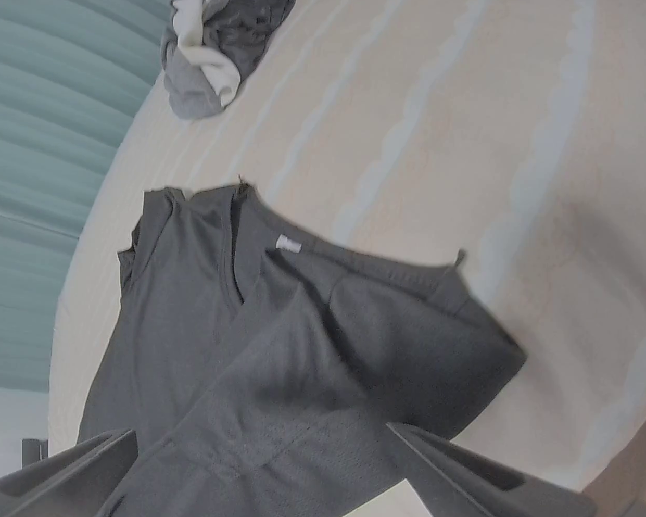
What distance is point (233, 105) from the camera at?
30 centimetres
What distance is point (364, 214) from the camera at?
15 centimetres
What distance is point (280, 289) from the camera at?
16 centimetres
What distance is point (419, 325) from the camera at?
11 centimetres
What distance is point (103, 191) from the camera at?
82 centimetres
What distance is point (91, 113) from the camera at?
98 centimetres
